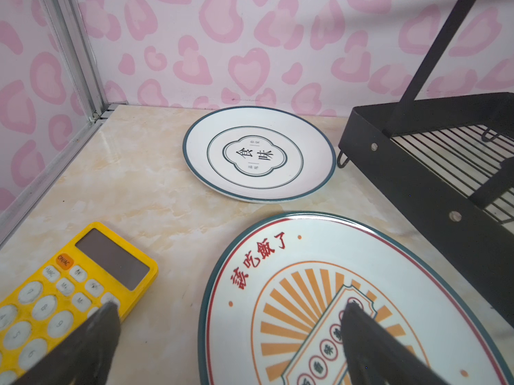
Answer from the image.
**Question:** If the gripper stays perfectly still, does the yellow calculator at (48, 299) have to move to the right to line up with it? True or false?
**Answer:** True

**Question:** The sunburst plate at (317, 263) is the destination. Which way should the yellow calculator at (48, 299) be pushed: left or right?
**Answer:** right

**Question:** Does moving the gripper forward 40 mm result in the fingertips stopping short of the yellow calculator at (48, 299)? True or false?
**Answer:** True

